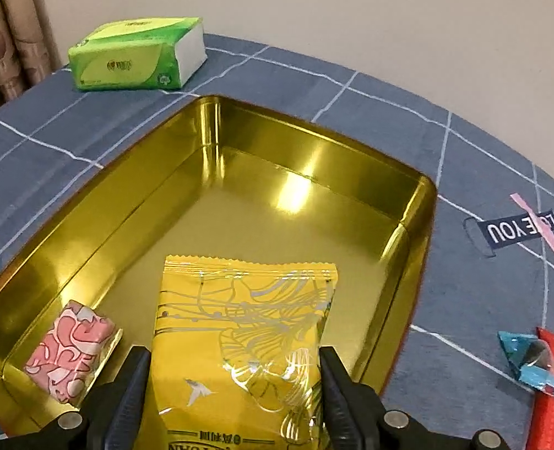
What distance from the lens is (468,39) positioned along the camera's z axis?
30.0cm

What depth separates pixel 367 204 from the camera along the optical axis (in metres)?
0.238

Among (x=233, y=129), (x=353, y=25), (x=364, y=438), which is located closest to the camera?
(x=364, y=438)

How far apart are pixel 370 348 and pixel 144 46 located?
0.326 metres

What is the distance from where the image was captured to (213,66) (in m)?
0.369

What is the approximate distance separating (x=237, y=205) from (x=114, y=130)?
14.7 centimetres

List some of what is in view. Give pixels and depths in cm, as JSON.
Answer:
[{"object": "pink sweet", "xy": [71, 358], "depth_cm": 12.6}, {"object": "yellow packet", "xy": [245, 377], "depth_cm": 9.6}, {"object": "gold tin", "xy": [212, 157], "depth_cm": 25.7}]

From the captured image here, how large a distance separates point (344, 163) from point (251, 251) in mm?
86

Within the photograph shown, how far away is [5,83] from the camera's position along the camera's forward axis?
56.3 centimetres

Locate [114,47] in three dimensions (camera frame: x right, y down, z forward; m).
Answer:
(-0.158, -0.191, 0.287)

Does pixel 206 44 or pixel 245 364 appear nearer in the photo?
pixel 245 364

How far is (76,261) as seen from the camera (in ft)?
0.573

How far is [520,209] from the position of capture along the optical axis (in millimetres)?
270

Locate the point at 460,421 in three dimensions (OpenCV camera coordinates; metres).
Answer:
(0.110, 0.106, 0.149)

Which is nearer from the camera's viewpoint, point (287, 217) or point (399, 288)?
point (399, 288)

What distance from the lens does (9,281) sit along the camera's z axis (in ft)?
0.424

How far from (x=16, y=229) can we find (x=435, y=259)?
1.000 ft

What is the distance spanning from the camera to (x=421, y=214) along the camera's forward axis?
20.3 cm
